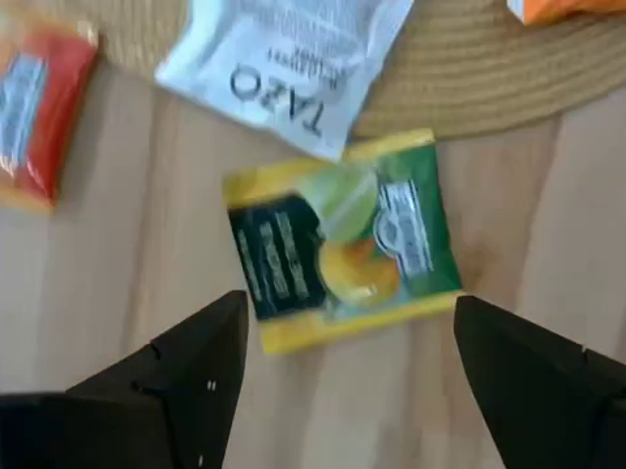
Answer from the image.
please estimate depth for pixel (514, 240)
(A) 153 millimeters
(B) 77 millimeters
A
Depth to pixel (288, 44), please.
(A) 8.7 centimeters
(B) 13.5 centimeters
B
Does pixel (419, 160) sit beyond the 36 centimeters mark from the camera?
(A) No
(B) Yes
A
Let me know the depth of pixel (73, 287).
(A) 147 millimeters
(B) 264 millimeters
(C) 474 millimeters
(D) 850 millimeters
A
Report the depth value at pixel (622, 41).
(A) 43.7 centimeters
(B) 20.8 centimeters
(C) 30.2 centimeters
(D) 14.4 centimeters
D
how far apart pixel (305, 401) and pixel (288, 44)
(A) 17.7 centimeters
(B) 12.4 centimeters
B
